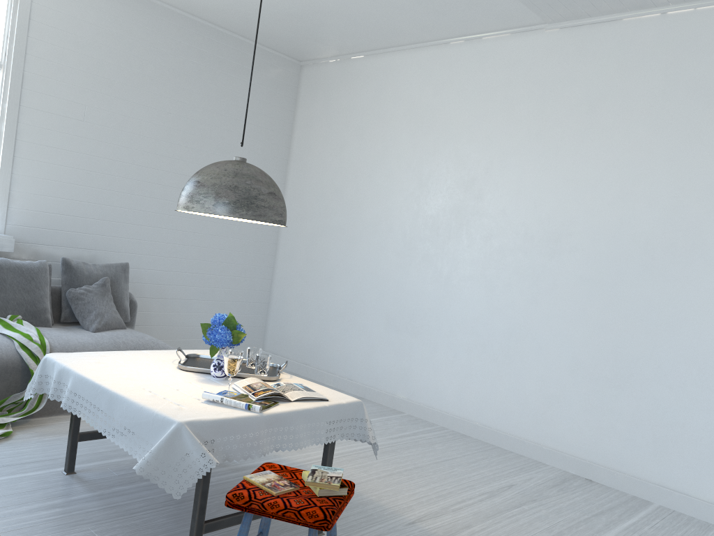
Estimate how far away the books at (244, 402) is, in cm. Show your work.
Edges: (204, 392), (271, 407)
Actual size ≈ 33.1 cm
Size in the image = √((271 - 204)² + (407 - 392)²) = 69 px
Focal length ≈ 620 px
Depth = focal length · actual size / size in the image = 620 · 33.1 / 69 = 297.4 cm
